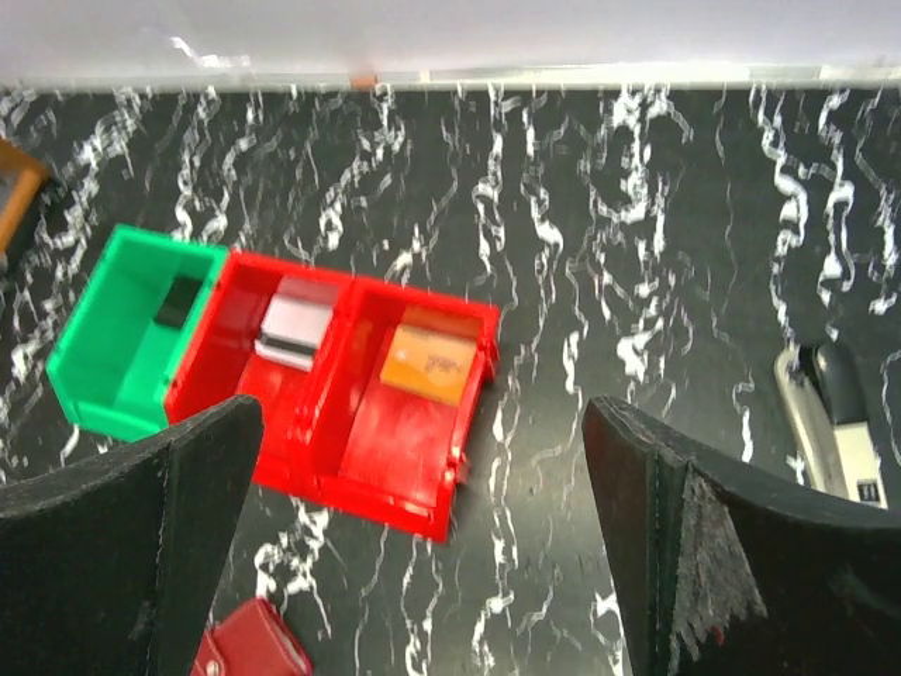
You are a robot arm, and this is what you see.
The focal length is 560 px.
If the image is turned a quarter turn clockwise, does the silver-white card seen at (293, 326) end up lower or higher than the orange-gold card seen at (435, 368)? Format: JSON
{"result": "higher"}
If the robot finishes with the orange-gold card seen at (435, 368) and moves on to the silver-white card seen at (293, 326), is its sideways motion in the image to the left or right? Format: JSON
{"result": "left"}
